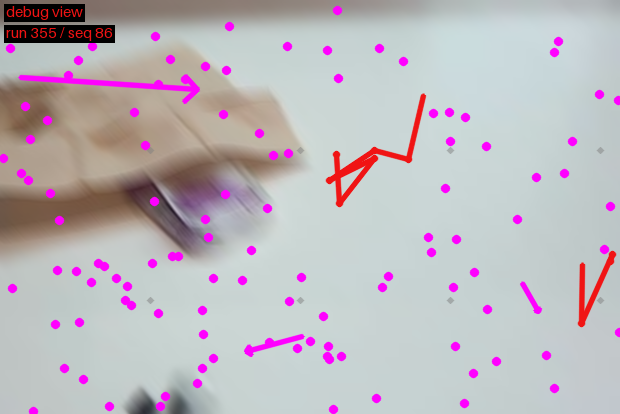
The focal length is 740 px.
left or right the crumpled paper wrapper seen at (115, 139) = left
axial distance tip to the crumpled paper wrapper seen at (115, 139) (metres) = 0.296
